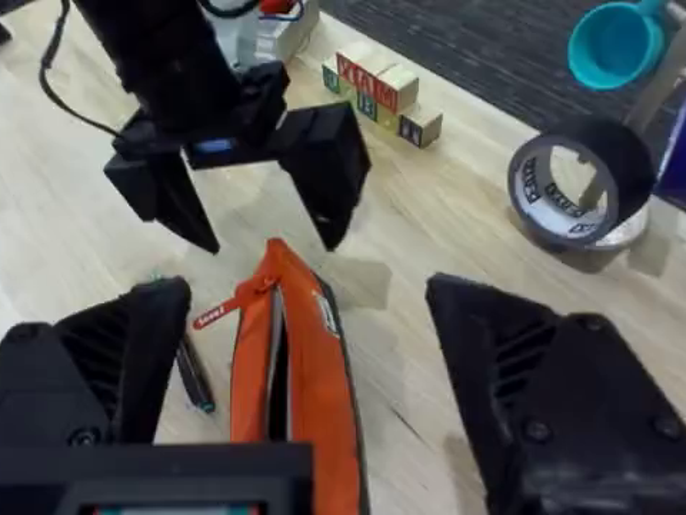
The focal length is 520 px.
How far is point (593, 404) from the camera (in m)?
0.115
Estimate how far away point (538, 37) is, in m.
2.037
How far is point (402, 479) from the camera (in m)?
0.360
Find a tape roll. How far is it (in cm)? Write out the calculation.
Position in the image: (599, 138)
Opposite edges: (552, 129), (610, 231)
Size in the image = √((610 − 552)² + (231 − 129)²) = 117 px
True size ≈ 8.6 cm
Depth = focal length × true size ÷ size in the image = 520 × 8.6 ÷ 117 = 38.2 cm
